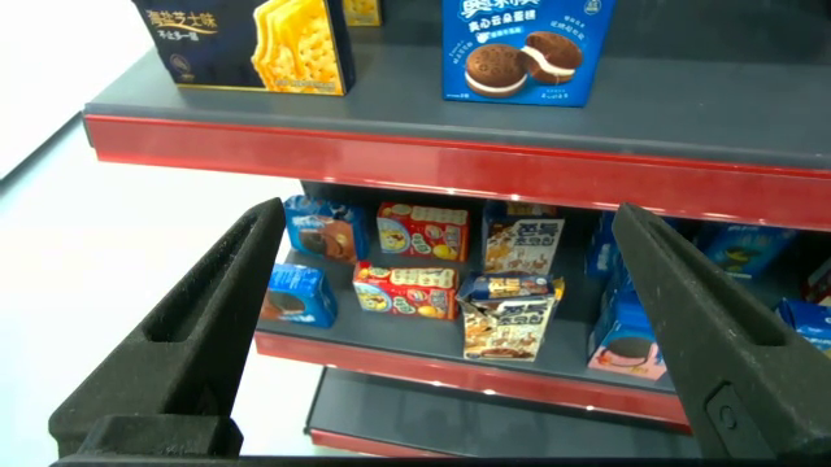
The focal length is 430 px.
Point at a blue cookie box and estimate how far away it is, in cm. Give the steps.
Location: (573, 18)
Opposite edges: (443, 53), (600, 53)
Span in pixels = 600 - 443 = 157 px
Physical span ~ 10.1 cm
Depth = focal length * physical span / span in pixels = 430 * 10.1 / 157 = 27.7 cm
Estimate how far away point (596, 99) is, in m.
0.306
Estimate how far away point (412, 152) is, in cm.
29.6
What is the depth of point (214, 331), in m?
0.084
